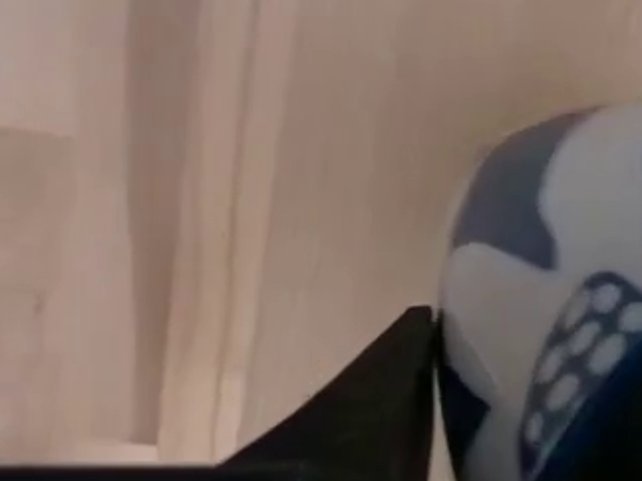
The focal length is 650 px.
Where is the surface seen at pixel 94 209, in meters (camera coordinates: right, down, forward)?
(-0.098, -0.014, 0.306)

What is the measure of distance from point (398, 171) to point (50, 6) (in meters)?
0.198

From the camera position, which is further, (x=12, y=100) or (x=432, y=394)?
(x=12, y=100)

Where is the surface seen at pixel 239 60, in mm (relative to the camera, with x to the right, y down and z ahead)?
(-33, -77, 284)

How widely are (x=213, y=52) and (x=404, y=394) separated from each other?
238mm

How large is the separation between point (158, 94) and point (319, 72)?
0.069 meters

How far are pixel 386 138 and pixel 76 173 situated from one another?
7.65 inches

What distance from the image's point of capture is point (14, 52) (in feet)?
0.940

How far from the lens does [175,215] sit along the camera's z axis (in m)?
0.306

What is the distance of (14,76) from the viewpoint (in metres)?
0.289

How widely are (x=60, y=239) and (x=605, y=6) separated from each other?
25.4 centimetres

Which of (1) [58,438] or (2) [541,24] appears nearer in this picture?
(2) [541,24]

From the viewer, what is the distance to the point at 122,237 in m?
0.310

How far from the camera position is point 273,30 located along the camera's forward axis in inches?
11.02

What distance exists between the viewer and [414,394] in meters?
0.075

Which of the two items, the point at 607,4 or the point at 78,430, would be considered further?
the point at 78,430

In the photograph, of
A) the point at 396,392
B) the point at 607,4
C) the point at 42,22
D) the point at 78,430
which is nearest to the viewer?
the point at 396,392

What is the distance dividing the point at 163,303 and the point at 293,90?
117 millimetres

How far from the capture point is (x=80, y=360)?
329 mm

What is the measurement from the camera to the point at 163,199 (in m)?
0.304

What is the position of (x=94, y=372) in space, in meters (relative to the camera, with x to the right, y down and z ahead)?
(-0.105, 0.062, 0.331)

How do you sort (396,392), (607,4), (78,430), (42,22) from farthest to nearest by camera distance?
1. (78,430)
2. (42,22)
3. (607,4)
4. (396,392)

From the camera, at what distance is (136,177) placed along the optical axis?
30.1cm
